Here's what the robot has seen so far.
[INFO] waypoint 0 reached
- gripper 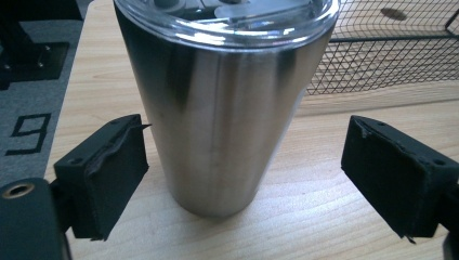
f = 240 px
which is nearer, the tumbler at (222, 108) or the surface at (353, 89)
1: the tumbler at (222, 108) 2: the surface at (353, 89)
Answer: 1
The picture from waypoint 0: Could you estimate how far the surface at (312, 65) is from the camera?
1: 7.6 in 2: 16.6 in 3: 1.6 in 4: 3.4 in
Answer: 4
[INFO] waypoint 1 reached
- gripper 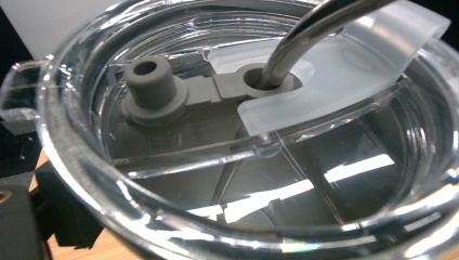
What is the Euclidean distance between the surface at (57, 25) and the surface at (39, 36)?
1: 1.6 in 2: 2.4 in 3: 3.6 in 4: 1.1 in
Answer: 3
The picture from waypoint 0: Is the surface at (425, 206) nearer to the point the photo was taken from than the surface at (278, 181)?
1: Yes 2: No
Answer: 1
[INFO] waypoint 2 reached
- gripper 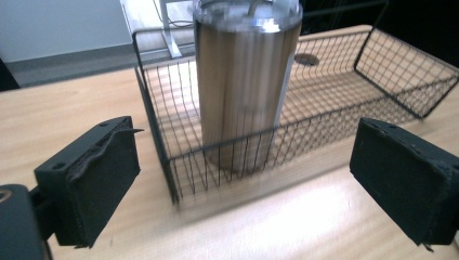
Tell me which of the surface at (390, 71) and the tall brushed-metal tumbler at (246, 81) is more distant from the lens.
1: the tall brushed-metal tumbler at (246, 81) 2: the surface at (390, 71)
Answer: 2
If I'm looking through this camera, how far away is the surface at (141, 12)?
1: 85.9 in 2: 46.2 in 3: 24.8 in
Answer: 1
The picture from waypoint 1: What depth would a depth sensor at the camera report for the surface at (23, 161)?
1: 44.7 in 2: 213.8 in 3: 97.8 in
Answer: 1
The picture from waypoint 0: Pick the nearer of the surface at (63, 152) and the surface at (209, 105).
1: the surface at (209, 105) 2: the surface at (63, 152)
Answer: 1
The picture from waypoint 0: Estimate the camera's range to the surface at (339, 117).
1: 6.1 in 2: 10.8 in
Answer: 2
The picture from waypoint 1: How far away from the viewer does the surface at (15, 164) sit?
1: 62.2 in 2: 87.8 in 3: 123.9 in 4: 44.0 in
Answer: 4
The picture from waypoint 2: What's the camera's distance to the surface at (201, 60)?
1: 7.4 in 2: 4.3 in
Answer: 1
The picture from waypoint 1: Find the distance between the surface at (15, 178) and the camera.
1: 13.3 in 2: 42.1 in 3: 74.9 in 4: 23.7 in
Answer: 2
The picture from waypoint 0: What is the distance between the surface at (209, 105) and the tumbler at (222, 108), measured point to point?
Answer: 0.2 in.
